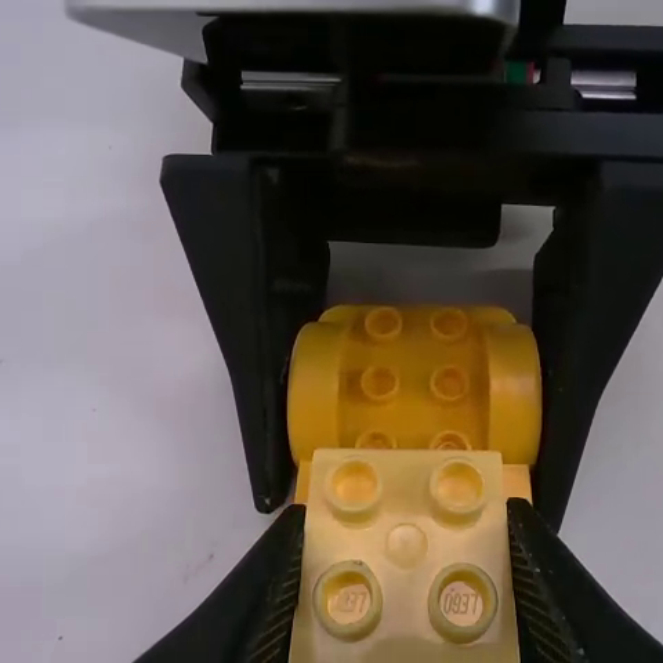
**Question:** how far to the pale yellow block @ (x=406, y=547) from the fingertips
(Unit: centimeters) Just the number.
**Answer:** 0.9

